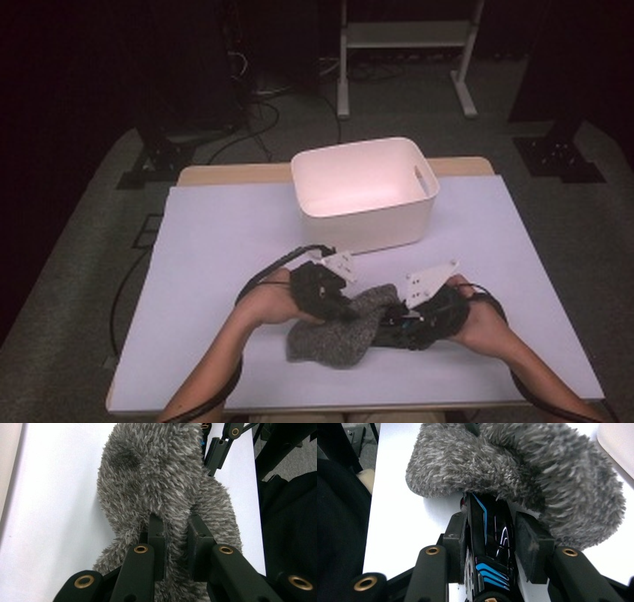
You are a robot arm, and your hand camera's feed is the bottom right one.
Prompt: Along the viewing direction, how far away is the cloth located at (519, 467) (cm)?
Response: 7.2 cm

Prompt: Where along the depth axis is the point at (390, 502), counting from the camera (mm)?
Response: 171 mm

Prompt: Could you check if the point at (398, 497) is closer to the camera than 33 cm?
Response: yes

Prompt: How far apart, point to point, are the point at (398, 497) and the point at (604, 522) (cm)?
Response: 17.4 cm

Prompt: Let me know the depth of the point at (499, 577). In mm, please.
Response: 75 mm

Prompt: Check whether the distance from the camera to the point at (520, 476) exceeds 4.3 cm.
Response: yes

